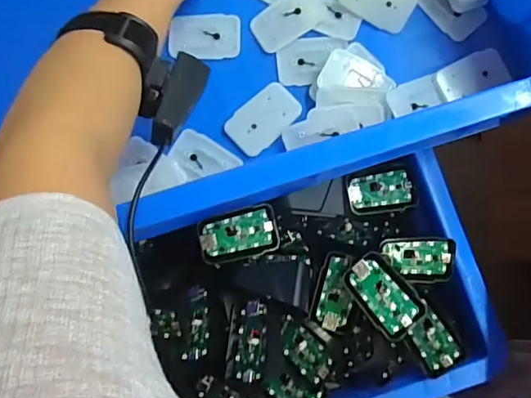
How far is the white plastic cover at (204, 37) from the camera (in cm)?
46.3
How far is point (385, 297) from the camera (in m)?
0.402
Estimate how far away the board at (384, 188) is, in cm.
46.5
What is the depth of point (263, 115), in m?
0.446
